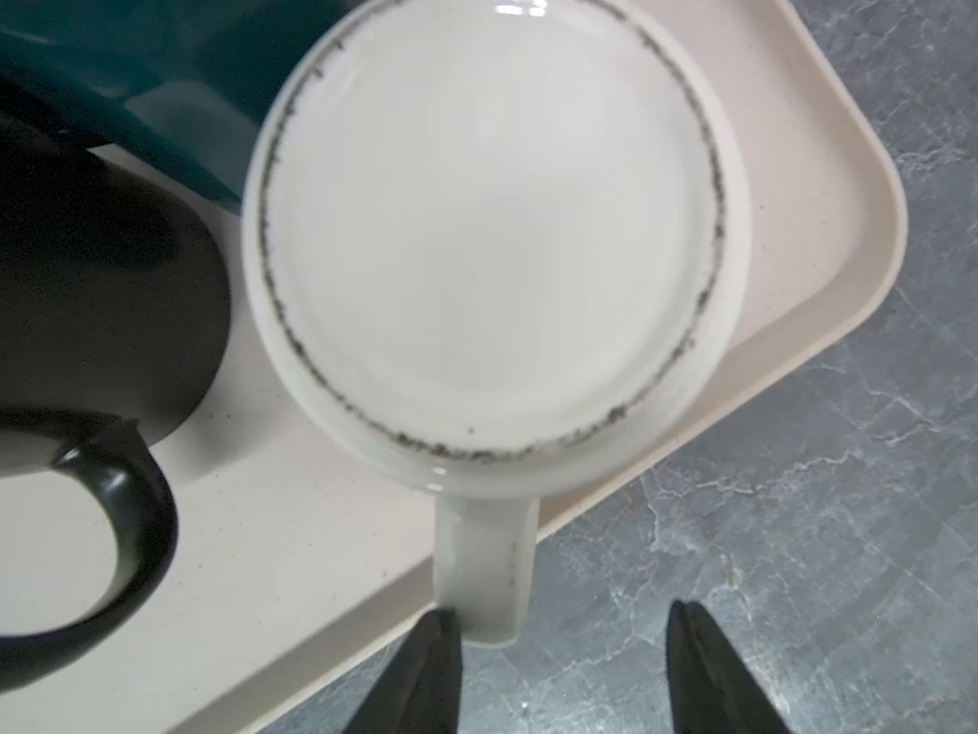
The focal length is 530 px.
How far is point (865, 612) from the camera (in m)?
0.15
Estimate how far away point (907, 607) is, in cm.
15.5
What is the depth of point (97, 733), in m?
0.15
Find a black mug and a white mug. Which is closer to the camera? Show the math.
Black mug: pixel (26, 288), depth ≈ 9.9 cm
White mug: pixel (496, 185), depth ≈ 7.6 cm
Compare the depths: 7.6 < 9.9
Closer: white mug
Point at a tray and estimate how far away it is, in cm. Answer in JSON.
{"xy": [296, 585], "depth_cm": 15.5}
